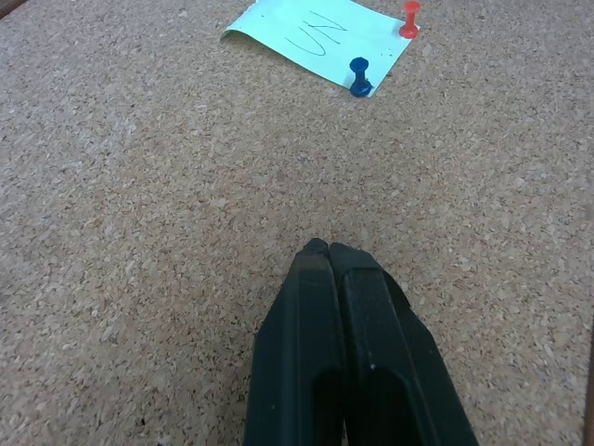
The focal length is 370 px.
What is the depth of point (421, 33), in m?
0.16
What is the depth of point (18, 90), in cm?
14.9
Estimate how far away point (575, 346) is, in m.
0.10
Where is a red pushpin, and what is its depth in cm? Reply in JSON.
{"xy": [409, 30], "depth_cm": 15.8}
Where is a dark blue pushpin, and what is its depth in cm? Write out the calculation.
Pixel: (362, 87)
Edge pixels: (361, 57), (361, 96)
Span in pixels = 96 - 57 = 39 px
Actual span ≈ 1.4 cm
Depth = focal length · actual span / span in pixels = 370 · 1.4 / 39 = 13.3 cm
